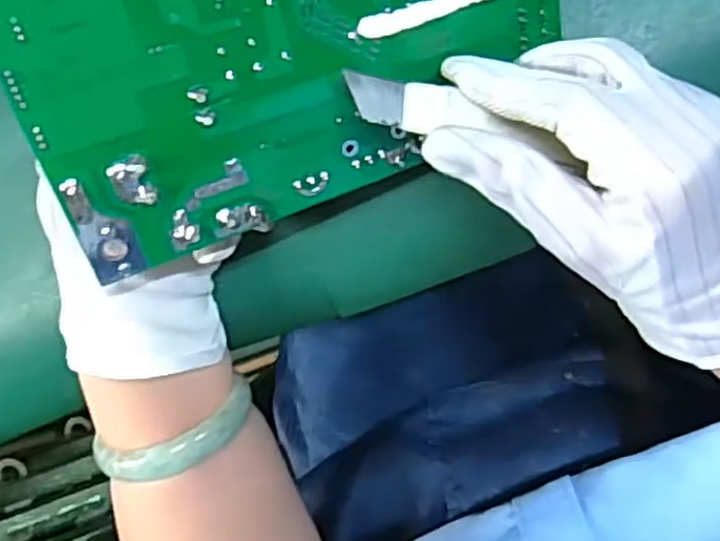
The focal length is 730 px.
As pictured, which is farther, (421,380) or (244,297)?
(421,380)

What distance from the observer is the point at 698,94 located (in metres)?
0.246

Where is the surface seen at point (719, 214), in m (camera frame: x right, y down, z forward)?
(0.123, -0.019, 0.236)

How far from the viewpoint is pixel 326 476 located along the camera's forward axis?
47.3 centimetres

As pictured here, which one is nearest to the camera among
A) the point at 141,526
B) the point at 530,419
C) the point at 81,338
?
the point at 81,338

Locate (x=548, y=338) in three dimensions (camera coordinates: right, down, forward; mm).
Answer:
(119, 42, 453)

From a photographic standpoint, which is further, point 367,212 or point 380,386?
point 380,386

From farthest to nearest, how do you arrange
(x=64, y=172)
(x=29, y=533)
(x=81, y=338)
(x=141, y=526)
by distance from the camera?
(x=29, y=533), (x=141, y=526), (x=81, y=338), (x=64, y=172)

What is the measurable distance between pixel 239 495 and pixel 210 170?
166 millimetres

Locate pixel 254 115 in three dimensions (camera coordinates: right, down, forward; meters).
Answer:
(-0.036, -0.055, 0.260)

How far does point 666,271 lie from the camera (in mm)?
243

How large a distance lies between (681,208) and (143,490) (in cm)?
25.6

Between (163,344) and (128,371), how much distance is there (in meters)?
0.018

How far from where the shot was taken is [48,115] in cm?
23.6

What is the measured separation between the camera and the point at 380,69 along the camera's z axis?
10.58 inches

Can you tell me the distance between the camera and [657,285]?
24.8 cm

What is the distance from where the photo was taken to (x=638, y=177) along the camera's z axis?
225 millimetres

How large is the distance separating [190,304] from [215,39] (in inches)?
5.49

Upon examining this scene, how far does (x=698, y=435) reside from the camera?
32.7 centimetres

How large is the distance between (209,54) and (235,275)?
136 millimetres

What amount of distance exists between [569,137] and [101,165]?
15.4 centimetres

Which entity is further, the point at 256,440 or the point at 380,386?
the point at 380,386

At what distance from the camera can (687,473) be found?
0.317 metres
